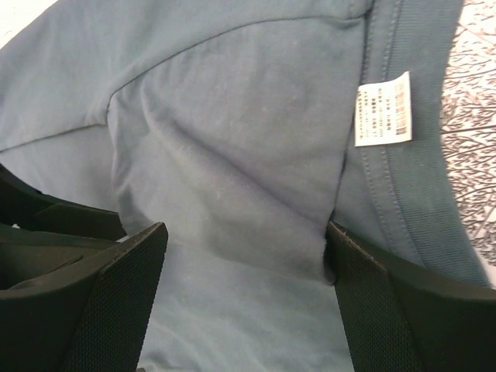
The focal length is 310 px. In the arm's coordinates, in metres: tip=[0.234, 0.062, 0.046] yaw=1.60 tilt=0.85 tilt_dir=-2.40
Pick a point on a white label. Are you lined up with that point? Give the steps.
White label: pixel (383, 110)
Spot straight below the gripper: (257, 222)
Gap right in the image ≈ 0.050 m
Gap up in the image ≈ 0.056 m
Image right, in the arm's axes = (cos(yaw), sin(yaw)) = (cos(1.60), sin(1.60)) = (-0.029, 1.000)
Image up, in the arm's axes = (-sin(yaw), cos(yaw)) = (-1.000, -0.029)
Move = gap right × image right + gap up × image up = 0.050 × (-0.029, 1.000) + 0.056 × (-1.000, -0.029) = (-0.057, 0.048) m
New position = tip + move = (0.234, 0.062) + (-0.057, 0.048) = (0.177, 0.110) m
Length of the move = √((-0.057)² + 0.048²) = 0.075 m
Lined up (within 0.02 m)? 0.075 ≥ 0.02, so no
